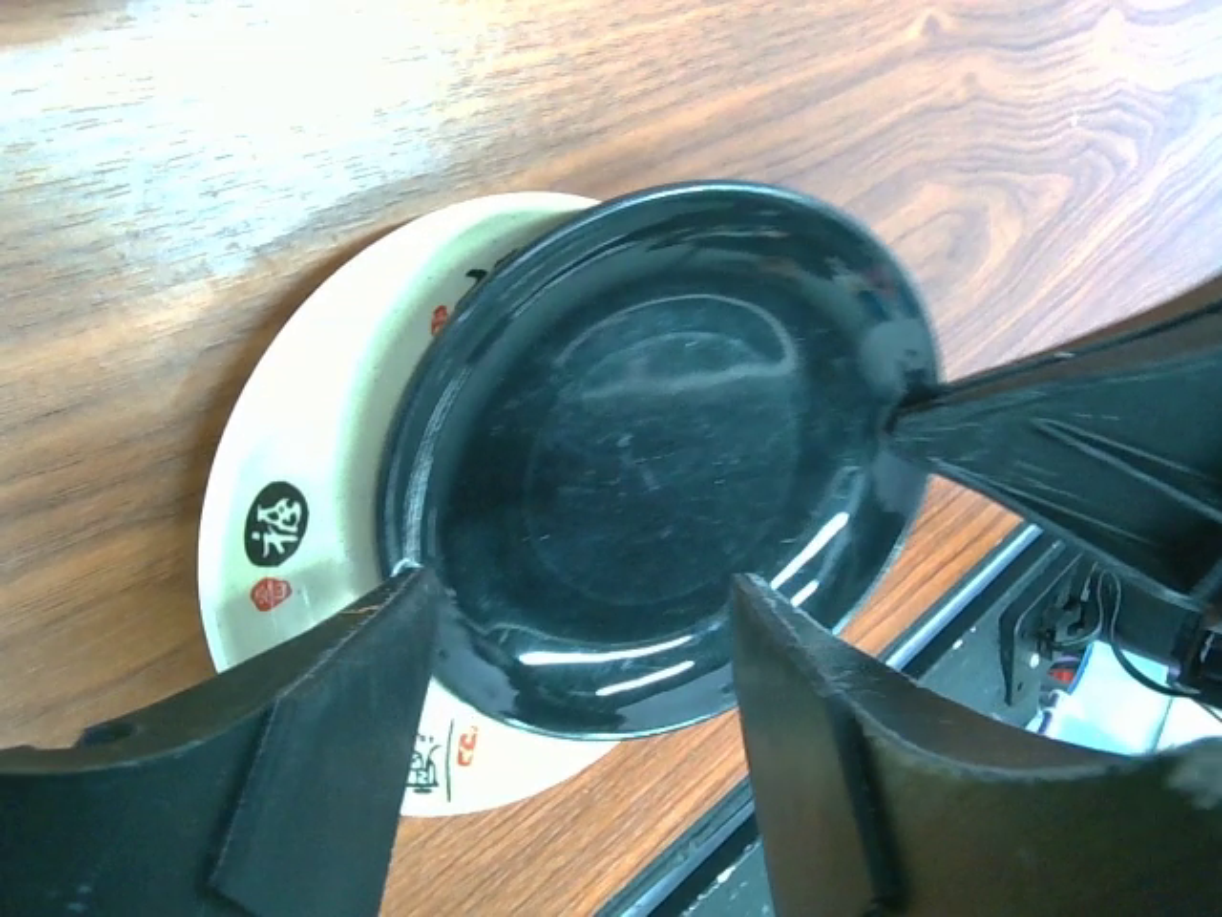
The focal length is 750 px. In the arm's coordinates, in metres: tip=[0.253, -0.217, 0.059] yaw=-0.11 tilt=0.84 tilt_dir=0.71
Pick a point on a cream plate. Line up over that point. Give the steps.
Cream plate: pixel (289, 459)
Going straight down, the gripper lands at: (507, 544)
Offset right in the picture ≈ -0.044 m
Offset up in the picture ≈ 0.026 m
Picture right, in the arm's axes = (cos(yaw), sin(yaw)) = (cos(-0.11), sin(-0.11)) = (0.994, -0.110)
Picture up, in the arm's axes = (-sin(yaw), cos(yaw)) = (0.110, 0.994)
Move = offset right × picture right + offset up × picture up = -0.044 × (0.994, -0.110) + 0.026 × (0.110, 0.994) = (-0.041, 0.031) m
Target = tip + move = (0.253, -0.217) + (-0.041, 0.031) = (0.212, -0.186) m
Distance to move = √((-0.041)² + 0.031²) = 0.051 m
Already lined up (within 0.02 m)? 0.051 ≥ 0.02, so no
